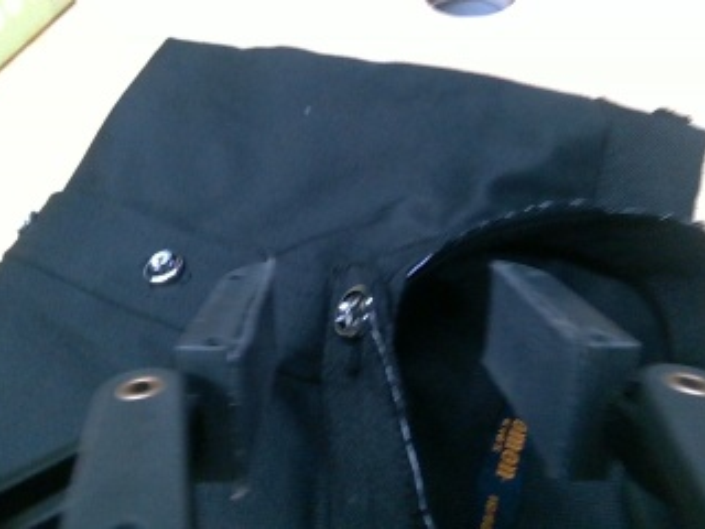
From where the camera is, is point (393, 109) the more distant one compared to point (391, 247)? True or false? True.
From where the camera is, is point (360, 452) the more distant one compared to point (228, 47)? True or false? False.
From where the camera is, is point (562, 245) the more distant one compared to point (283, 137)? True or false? False.
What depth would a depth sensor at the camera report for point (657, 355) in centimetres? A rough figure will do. 13
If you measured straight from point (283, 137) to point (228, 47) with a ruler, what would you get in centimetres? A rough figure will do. 5
